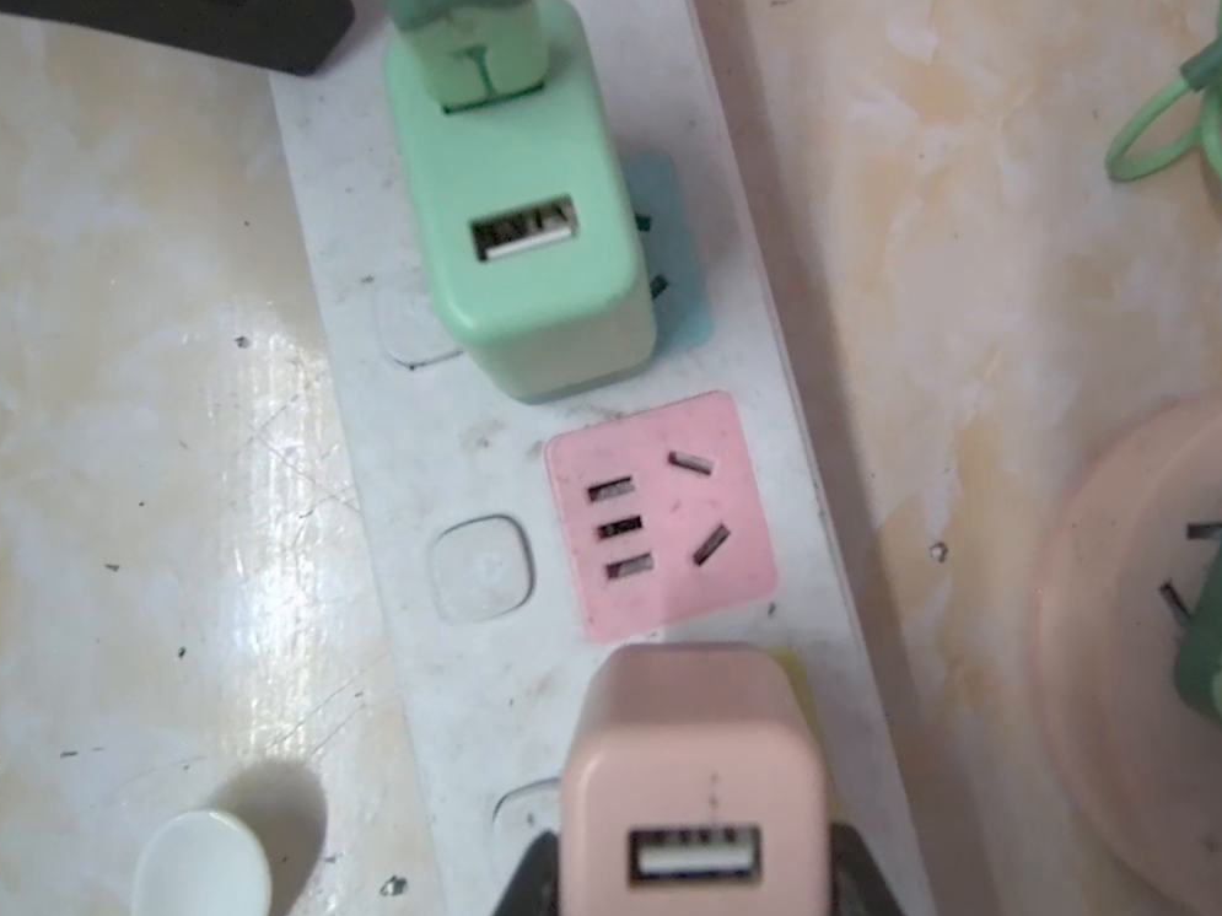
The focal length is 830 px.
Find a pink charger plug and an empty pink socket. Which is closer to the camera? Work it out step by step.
Pink charger plug: pixel (690, 763), depth ≈ 7.7 cm
Empty pink socket: pixel (657, 522), depth ≈ 14.1 cm
Compare the depths: 7.7 < 14.1
Closer to the camera: pink charger plug
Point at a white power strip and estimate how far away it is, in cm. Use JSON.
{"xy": [365, 418], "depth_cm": 14.1}
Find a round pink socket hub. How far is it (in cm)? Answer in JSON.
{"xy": [1211, 852], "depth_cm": 14.0}
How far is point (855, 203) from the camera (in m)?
0.18
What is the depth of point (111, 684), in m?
0.16
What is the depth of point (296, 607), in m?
0.17
